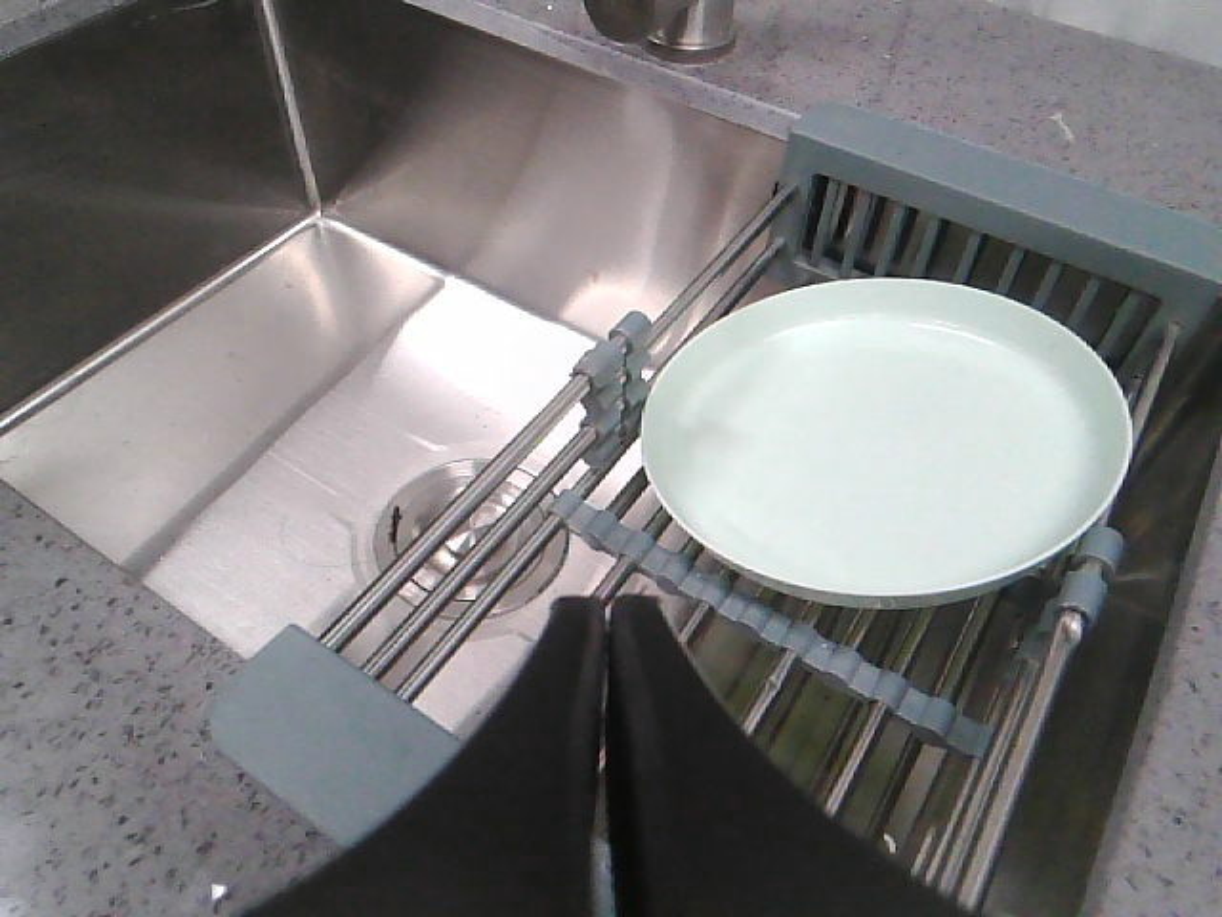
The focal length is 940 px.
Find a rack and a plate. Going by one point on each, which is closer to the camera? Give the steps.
Rack: pixel (764, 612), depth ≈ 36.3 cm
Plate: pixel (883, 426), depth ≈ 40.0 cm
Compare the depths: 36.3 < 40.0
Closer: rack
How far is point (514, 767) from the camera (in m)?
0.077
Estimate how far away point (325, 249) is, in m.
0.720
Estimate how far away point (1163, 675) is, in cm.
27.0
